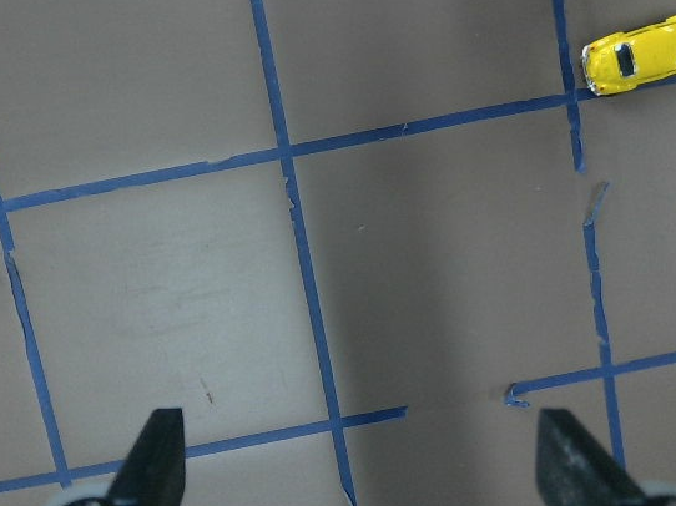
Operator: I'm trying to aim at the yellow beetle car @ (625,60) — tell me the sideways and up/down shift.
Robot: The offset is 229 millimetres to the right and 144 millimetres up.
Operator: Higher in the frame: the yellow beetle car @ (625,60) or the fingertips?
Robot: In the frame, the yellow beetle car @ (625,60) appears higher than the fingertips.
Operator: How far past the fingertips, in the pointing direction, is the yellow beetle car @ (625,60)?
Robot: The yellow beetle car @ (625,60) is 308 millimetres ahead.
